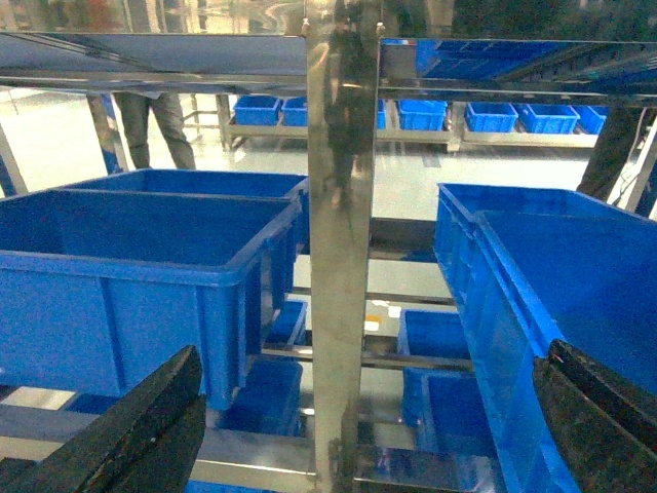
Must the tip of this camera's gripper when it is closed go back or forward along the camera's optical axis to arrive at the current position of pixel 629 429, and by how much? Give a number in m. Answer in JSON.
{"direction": "back", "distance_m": 0.026}

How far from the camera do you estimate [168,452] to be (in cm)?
8.3

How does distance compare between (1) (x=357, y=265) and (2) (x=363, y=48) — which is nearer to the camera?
(2) (x=363, y=48)

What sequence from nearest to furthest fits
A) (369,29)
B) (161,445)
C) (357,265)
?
(161,445) < (369,29) < (357,265)

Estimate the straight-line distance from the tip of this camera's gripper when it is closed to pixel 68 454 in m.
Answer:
0.063

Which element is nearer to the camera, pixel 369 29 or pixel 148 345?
pixel 369 29

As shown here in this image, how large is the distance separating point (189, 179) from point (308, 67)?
0.915 metres

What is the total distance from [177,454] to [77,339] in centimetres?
42.8

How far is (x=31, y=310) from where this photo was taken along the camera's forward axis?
43.2cm

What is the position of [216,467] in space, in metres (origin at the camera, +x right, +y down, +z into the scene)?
(-0.120, 0.206, 0.406)

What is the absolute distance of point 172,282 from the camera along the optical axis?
38.3 cm

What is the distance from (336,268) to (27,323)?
376 mm

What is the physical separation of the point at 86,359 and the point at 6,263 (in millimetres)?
126

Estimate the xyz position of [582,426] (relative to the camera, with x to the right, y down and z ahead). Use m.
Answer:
(0.051, 0.035, 0.086)

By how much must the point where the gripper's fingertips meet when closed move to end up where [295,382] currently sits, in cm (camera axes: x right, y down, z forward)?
(-10.1, 24.5, 79.1)

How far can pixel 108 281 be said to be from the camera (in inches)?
15.97

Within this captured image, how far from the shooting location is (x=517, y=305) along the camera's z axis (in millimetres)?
380

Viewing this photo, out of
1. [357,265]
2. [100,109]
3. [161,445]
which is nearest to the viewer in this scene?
[161,445]

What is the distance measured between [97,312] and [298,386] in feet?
1.833

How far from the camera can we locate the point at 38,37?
285 millimetres

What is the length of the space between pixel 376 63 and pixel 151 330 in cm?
34.6

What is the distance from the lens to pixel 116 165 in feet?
3.385

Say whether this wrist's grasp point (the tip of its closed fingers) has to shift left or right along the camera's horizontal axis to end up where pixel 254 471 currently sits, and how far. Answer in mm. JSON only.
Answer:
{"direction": "left", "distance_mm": 91}

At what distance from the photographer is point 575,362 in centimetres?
8.8

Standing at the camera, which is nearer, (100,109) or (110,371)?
(110,371)

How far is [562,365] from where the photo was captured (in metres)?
0.092

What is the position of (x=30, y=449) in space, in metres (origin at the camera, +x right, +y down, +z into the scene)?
(-0.319, 0.199, 0.430)
